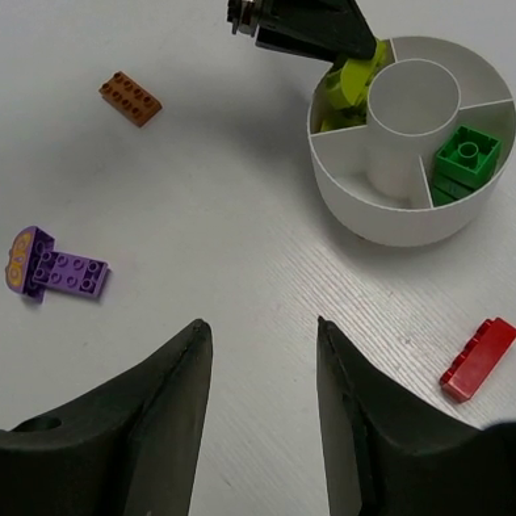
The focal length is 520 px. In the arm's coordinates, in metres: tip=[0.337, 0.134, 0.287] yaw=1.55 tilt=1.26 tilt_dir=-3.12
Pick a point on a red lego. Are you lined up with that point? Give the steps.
Red lego: at (496, 334)
Going straight down, the gripper lands at: (318, 422)
Error right in the picture: about 0.133 m
Error up in the picture: about 0.058 m
Picture right, in the arm's axes = (cos(yaw), sin(yaw)) = (cos(1.55), sin(1.55)) = (0.021, 1.000)
Picture up, in the arm's axes = (-sin(yaw), cos(yaw)) = (-1.000, 0.021)
Move = error right * picture right + error up * picture up = 0.133 * (0.021, 1.000) + 0.058 * (-1.000, 0.021) = (-0.055, 0.134) m
Goal = tip + move = (0.337, 0.134) + (-0.055, 0.134) = (0.282, 0.268) m
Distance to move = sqrt((-0.055)^2 + 0.134^2) = 0.145 m
Lined up (within 0.02 m)? 0.145 >= 0.02, so no
